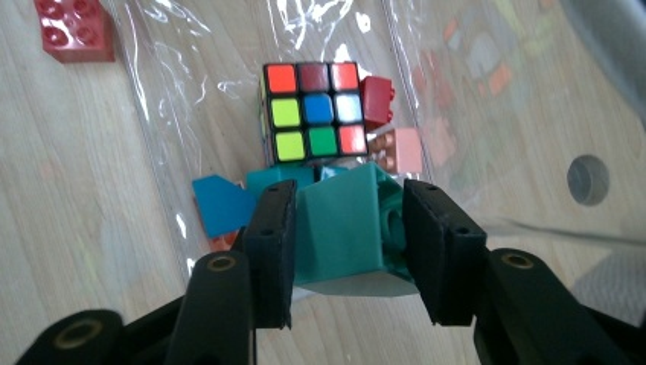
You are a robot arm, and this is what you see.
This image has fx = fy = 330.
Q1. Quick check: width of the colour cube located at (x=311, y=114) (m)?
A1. 0.055 m

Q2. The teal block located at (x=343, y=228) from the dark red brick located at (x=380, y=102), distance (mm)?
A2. 149 mm

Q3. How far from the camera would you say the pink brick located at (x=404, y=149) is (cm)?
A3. 22.9 cm

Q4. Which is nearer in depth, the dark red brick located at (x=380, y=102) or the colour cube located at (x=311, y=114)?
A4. the colour cube

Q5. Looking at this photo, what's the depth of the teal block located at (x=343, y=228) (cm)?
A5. 9.3 cm

